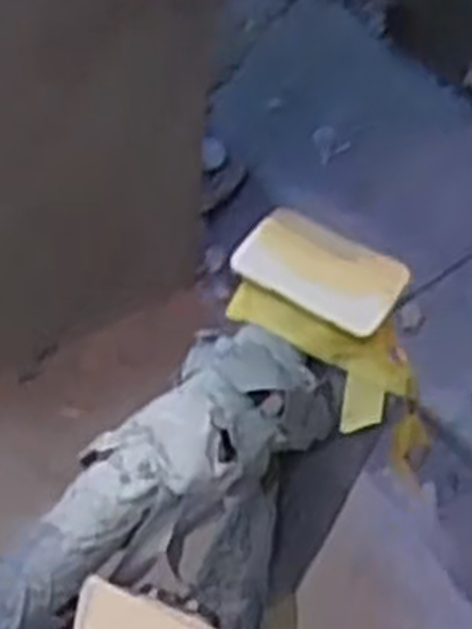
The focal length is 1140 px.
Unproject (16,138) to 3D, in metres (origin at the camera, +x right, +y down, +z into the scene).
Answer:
(-0.262, -0.210, 1.350)

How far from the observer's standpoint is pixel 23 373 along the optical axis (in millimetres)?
1539

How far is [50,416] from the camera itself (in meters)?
1.532

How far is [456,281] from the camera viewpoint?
1.767m

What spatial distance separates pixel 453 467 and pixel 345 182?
1.756 feet

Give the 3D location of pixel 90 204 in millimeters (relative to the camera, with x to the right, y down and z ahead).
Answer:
(-192, -146, 1501)

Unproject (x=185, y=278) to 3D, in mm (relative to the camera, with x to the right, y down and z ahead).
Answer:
(-74, -54, 1682)

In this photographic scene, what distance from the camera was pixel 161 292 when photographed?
165.9 centimetres

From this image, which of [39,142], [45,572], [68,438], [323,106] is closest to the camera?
[45,572]

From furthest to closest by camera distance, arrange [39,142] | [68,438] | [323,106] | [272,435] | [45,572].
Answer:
[323,106]
[68,438]
[39,142]
[272,435]
[45,572]

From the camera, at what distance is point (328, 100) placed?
194.5cm

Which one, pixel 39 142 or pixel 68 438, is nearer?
pixel 39 142

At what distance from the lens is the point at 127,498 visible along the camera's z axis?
1.283ft

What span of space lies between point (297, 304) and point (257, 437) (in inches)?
2.06

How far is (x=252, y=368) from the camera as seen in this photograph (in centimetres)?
42.1

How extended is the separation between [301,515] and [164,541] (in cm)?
7.9

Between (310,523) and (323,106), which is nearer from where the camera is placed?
(310,523)

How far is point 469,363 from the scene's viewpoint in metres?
1.658

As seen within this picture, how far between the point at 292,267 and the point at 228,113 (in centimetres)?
149.6

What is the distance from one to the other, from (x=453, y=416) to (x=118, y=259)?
1.710 feet

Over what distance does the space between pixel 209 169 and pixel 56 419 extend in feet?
1.816

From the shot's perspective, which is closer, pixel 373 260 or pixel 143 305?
pixel 373 260

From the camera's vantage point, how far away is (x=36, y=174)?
4.622ft
